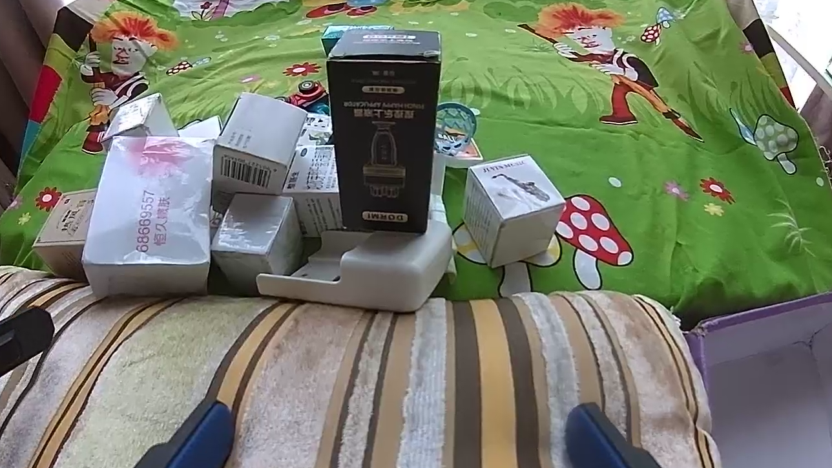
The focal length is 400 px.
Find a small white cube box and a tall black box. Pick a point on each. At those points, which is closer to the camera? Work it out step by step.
Small white cube box: at (513, 207), depth: about 18.7 cm
Tall black box: at (384, 130), depth: about 13.8 cm
Depths: 13.8 < 18.7
Closer: tall black box
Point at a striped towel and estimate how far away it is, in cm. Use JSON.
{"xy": [393, 434], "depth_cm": 9.7}
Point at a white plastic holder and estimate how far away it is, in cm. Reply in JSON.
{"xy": [362, 271], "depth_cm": 15.8}
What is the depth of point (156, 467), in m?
0.069
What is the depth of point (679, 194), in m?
0.240
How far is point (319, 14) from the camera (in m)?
0.441
